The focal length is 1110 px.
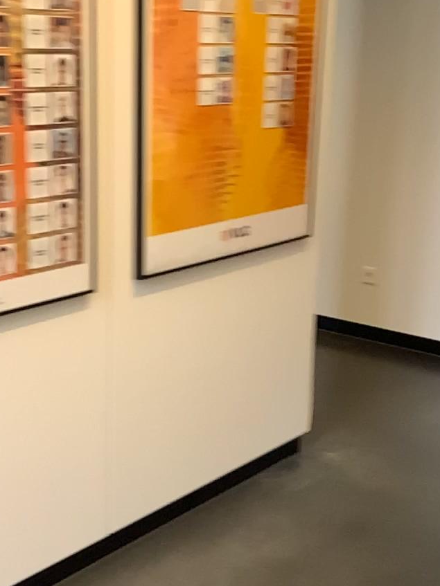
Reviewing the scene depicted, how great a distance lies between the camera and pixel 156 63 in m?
3.11

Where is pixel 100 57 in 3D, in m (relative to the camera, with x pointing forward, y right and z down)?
(2.87, -0.31, -0.60)

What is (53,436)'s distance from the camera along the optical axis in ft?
9.96

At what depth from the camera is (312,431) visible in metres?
4.34

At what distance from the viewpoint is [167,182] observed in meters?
3.25

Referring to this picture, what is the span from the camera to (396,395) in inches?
188

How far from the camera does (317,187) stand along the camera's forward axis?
16.5ft

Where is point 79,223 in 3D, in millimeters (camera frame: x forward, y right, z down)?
(2958, -372, -181)

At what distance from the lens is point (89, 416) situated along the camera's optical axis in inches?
124

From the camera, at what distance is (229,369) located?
12.2 ft

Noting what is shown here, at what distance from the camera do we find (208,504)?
3.66 metres
